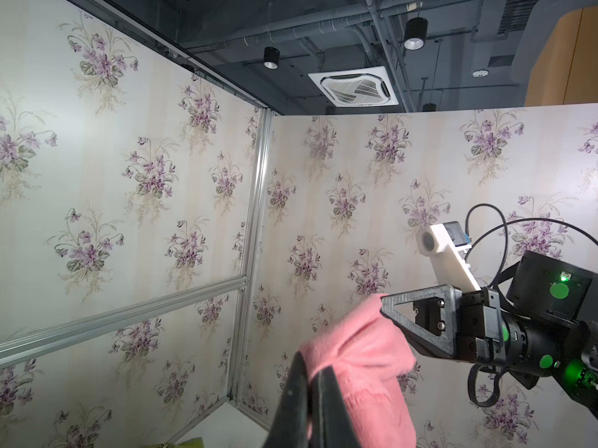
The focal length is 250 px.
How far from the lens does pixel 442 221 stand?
24.35 inches

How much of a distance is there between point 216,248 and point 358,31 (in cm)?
245.1

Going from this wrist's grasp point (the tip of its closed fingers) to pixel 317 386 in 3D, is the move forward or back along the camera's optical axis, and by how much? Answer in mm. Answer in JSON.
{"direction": "back", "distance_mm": 20}

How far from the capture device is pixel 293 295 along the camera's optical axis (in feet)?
2.75

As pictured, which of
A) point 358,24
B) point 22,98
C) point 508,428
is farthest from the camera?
point 358,24

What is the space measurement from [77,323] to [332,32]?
8.905 feet

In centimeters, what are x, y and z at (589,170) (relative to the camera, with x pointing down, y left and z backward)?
(-10.1, -58.8, -47.6)

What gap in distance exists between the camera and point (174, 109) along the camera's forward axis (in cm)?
64.0

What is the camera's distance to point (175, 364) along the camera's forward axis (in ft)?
2.46

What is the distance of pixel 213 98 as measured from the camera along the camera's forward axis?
716 millimetres

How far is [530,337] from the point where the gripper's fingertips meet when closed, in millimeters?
293

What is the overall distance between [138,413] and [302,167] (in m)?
0.77

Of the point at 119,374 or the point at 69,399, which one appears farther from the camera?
the point at 119,374

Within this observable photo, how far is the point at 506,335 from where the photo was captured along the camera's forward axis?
0.810ft

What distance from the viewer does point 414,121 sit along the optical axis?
0.65 m

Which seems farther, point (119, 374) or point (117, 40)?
point (119, 374)

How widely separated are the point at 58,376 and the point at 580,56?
262.1cm

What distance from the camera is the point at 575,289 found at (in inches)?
9.41

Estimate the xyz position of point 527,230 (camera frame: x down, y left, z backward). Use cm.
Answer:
(1.3, -50.8, -53.1)

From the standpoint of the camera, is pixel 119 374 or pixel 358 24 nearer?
pixel 119 374

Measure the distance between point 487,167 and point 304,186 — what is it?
49.1cm

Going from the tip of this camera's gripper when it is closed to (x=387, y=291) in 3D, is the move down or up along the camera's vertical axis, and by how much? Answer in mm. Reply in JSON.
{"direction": "down", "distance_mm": 125}

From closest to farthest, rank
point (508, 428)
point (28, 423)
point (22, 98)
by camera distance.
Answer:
point (22, 98), point (28, 423), point (508, 428)

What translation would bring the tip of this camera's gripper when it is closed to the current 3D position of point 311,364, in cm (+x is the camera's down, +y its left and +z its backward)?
(-0.6, 0.0, 1.1)

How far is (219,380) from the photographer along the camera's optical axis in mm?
898

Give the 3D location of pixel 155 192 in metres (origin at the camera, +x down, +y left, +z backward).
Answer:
(-0.072, 0.350, -0.635)

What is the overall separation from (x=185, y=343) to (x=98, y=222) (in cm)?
40.5
